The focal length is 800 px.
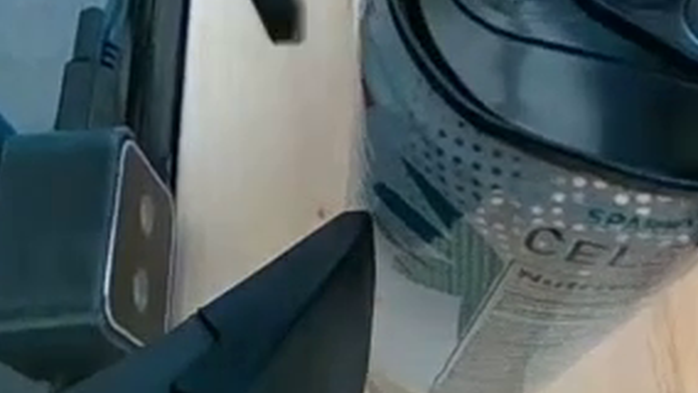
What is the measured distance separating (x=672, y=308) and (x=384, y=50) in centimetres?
17.1

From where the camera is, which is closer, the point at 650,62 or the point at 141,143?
the point at 650,62

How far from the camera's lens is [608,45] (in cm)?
8.4

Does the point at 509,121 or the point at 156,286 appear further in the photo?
the point at 156,286

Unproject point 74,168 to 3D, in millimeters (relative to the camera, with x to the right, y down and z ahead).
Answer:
(-57, -7, 183)

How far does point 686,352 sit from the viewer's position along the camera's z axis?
222mm

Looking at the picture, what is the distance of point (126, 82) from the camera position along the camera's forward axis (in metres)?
0.243

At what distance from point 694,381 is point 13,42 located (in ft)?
3.894

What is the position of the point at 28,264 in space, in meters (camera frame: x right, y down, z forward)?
(-0.062, 0.013, 0.175)

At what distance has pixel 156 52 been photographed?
25.7cm

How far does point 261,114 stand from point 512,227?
167 mm

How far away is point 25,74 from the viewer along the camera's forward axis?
1.203m

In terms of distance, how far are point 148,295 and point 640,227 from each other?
141mm

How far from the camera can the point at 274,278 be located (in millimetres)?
87

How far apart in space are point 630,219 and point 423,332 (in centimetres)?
5.7

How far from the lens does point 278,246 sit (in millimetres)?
234

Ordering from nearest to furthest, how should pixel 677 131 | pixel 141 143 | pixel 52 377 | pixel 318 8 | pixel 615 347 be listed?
pixel 677 131 < pixel 52 377 < pixel 615 347 < pixel 141 143 < pixel 318 8

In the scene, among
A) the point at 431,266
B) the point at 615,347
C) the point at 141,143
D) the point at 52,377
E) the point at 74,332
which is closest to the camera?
the point at 431,266

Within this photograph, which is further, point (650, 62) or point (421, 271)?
point (421, 271)

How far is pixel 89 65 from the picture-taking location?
20.8cm

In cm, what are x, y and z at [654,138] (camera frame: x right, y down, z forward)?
(3.2, -0.6, 8.0)

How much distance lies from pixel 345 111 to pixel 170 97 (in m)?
0.052

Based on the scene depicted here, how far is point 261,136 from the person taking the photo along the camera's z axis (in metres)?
0.247
